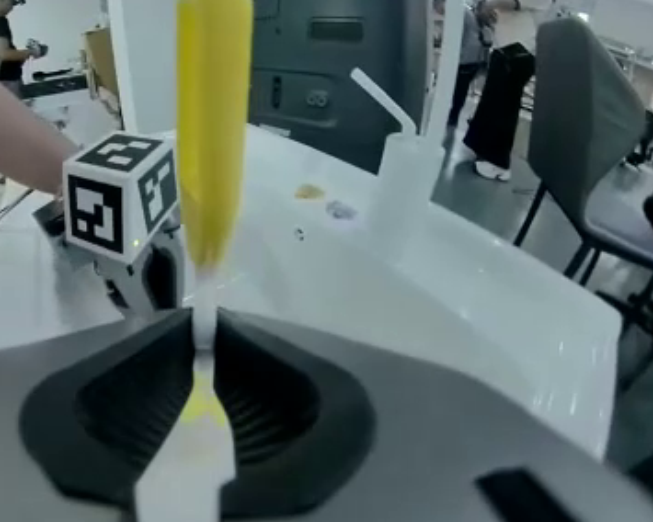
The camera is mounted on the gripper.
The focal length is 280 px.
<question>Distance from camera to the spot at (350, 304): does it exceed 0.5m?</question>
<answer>no</answer>
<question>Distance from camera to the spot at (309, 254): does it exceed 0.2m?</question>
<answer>yes</answer>
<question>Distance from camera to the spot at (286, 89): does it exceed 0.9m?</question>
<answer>no</answer>
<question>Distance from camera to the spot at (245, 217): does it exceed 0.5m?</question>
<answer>no</answer>
